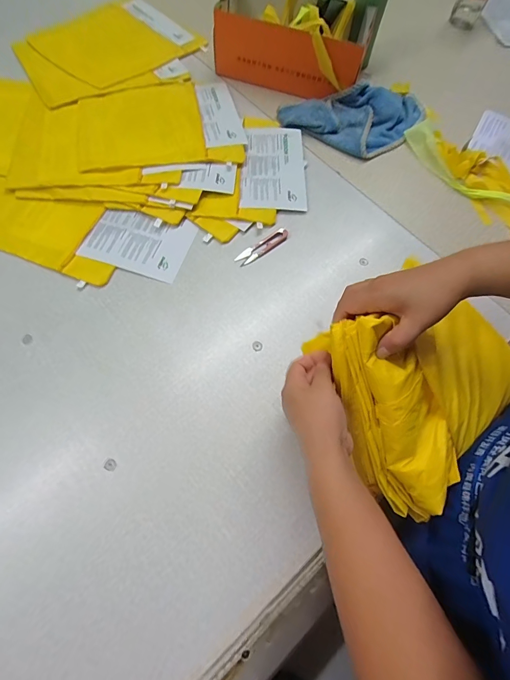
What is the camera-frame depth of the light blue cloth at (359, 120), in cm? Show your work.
Edge pixels: (276, 115), (423, 116)
Physical span across the line of sight ≈ 29.7 cm
Span in the image = √((423 - 276)² + (116 - 115)²) = 147 px
Focal length ≈ 340 px
Distance = focal length · physical span / span in the image = 340 · 29.7 / 147 = 68.7 cm
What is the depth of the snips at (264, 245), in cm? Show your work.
Edge pixels: (235, 262), (287, 231)
Physical span across the line of sight ≈ 10.1 cm
Span in the image = √((287 - 235)² + (262 - 231)²) = 61 px
Distance = focal length · physical span / span in the image = 340 · 10.1 / 61 = 56.3 cm
